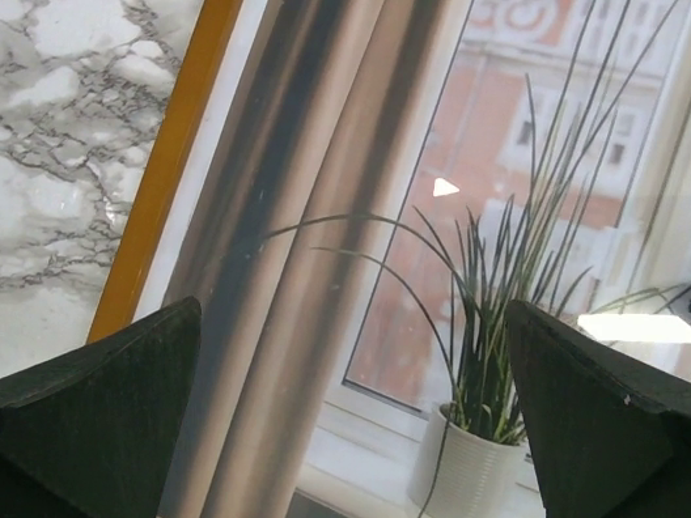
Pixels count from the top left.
[request] I'm trying to figure out if the surface at <477, 46> or the surface at <530, 338> is closer to the camera. Which? Tell me briefly.
[reply] The nearer one is the surface at <530, 338>.
[request] what is distance of the surface at <210, 444> to the camera
Tell me briefly.
[reply] It's 279 mm away.
[request] Measure the surface at <503, 305> to the surface at <329, 355>, straight line. Tell me briefly.
[reply] Around 90 mm, point to point.
[request] How far is the surface at <503, 305> from where the picture was taken? Tell me briefly.
[reply] 240 mm, roughly.
[request] In this picture, how far from the camera is the surface at <309, 332>? Tell me briefly.
[reply] Close to 265 mm.
[request] depth from camera for the surface at <329, 355>
Tell me briefly.
[reply] Somewhere near 262 mm.
